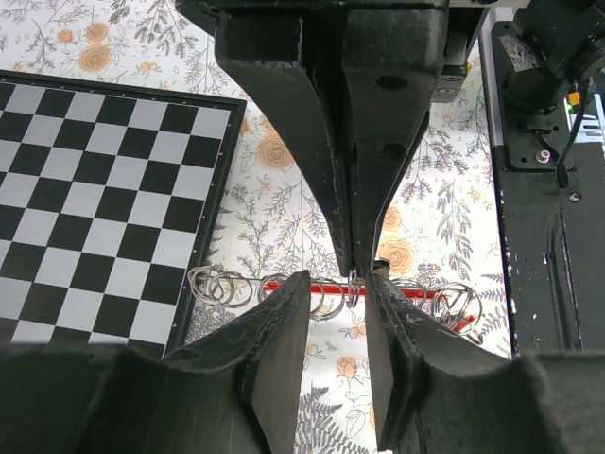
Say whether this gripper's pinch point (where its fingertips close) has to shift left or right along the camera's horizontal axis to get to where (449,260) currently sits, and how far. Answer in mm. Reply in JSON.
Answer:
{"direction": "right", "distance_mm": 136}

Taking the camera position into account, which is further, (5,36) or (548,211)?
(5,36)

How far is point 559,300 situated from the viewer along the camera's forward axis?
0.37m

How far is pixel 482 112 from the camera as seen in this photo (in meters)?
0.45

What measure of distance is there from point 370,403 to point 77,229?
0.33 m

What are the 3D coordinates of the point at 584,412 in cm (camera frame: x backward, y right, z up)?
(-2.8, 2.1, -1.4)

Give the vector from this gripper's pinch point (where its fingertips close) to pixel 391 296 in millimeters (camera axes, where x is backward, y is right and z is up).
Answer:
(36, 14, 1)

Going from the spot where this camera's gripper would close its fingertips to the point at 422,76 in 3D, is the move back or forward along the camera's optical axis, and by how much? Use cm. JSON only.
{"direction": "back", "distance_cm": 6.5}

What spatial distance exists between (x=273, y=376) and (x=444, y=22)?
0.08 meters

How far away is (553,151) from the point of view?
0.41 metres

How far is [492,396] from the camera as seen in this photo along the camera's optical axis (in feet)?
0.12

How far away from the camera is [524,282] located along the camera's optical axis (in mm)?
380

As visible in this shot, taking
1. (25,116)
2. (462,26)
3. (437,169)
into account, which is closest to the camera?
(462,26)

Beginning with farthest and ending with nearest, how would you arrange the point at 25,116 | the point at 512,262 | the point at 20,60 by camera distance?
1. the point at 20,60
2. the point at 25,116
3. the point at 512,262

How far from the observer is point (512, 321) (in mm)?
372

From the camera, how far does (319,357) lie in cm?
37.9

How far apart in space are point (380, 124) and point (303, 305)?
0.224 ft

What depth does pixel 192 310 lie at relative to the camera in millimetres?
389

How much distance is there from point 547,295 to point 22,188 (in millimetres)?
543

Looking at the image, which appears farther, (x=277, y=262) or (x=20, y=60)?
(x=20, y=60)

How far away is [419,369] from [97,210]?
430mm

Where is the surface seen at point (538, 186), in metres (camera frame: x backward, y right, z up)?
(-0.409, 0.250, 0.043)

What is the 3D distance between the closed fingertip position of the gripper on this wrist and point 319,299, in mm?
253

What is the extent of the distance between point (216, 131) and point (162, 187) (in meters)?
0.08

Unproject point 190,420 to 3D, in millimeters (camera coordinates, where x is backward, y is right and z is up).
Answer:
(-50, -13, -23)

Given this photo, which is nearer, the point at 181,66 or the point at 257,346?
the point at 257,346

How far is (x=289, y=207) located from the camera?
0.43 m
